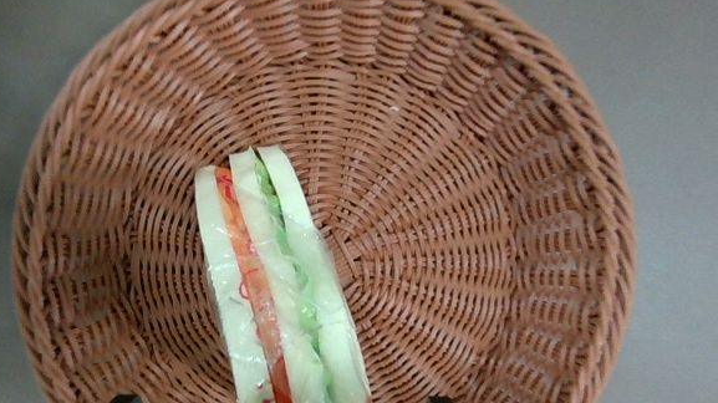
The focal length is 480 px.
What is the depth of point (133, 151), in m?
0.25
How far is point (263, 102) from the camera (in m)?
0.26
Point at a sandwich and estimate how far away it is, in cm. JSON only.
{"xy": [283, 317], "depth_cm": 18.7}
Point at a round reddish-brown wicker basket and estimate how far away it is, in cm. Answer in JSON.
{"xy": [480, 194], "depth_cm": 26.2}
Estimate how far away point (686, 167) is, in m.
0.28
